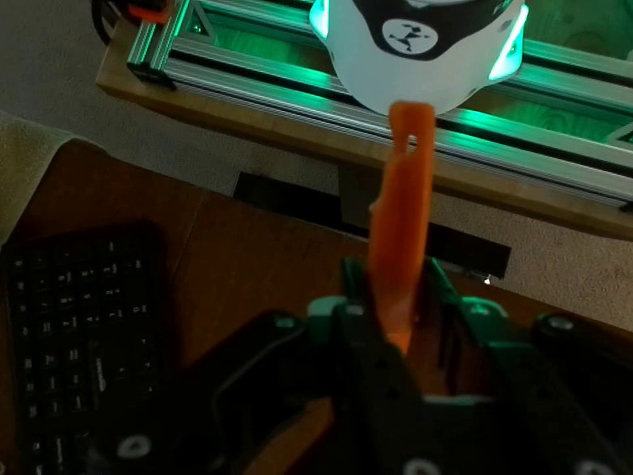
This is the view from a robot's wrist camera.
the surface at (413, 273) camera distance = 16 cm.
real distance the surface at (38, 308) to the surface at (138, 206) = 12 cm.
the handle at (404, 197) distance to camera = 15 cm.
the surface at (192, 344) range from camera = 41 cm.
